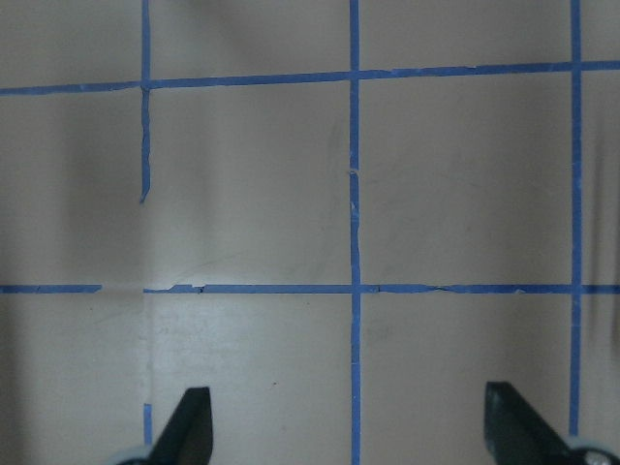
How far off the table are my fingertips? The drop is 35.1 cm.
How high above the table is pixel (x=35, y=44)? Its height is 0.0 cm.
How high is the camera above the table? It's 51.0 cm up.
